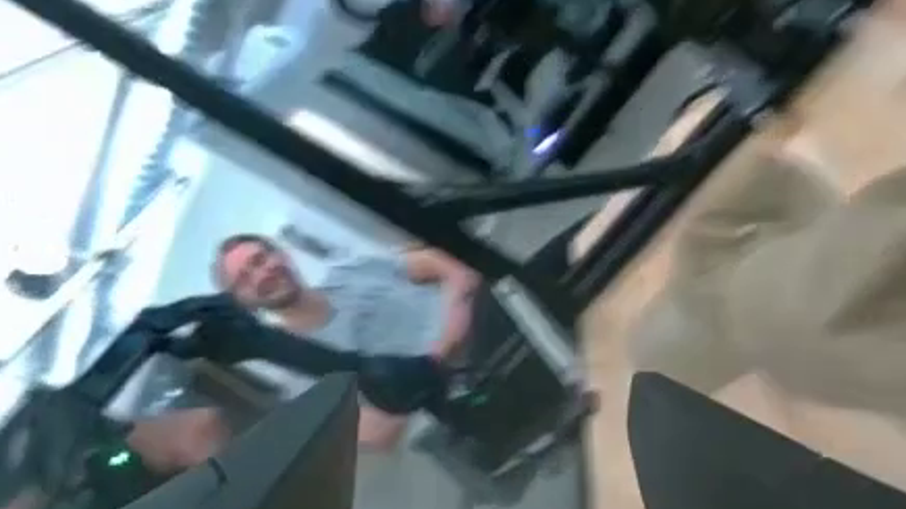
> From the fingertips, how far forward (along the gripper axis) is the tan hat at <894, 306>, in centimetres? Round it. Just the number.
24
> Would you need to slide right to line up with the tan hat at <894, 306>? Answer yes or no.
Yes.
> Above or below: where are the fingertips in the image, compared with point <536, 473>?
Above.
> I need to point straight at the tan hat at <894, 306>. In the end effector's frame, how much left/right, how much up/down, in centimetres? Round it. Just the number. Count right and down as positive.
[24, 8]
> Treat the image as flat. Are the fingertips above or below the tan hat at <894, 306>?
Below.
